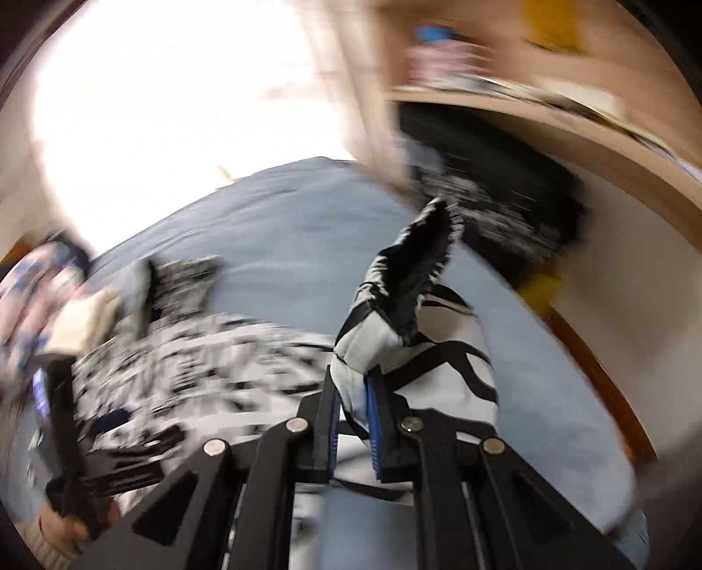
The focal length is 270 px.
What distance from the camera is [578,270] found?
604 mm

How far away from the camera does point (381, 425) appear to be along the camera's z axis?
0.270ft

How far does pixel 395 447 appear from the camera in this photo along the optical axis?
0.239 feet

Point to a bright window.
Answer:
(174, 109)

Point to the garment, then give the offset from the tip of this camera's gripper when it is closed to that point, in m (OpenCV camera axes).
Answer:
(209, 355), offset (-0.232, 0.051, 0.259)

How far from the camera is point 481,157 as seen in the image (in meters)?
0.593

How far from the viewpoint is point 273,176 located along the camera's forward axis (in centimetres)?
96.2

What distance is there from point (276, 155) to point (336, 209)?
2.301 ft

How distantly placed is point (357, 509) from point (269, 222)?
0.664 m

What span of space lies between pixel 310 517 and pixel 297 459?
20.6 centimetres

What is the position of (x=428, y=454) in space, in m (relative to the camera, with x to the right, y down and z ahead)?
(0.021, 0.043, 0.065)

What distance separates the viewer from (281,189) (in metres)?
0.830

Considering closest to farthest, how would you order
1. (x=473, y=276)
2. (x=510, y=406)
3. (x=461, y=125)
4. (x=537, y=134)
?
(x=510, y=406)
(x=473, y=276)
(x=537, y=134)
(x=461, y=125)

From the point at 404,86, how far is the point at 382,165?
423 mm

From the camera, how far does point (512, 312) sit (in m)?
0.345

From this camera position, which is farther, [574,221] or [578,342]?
[578,342]

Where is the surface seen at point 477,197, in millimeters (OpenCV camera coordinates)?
(352, -293, 660)

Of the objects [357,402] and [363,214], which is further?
[363,214]

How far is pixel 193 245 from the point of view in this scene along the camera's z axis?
70.7cm
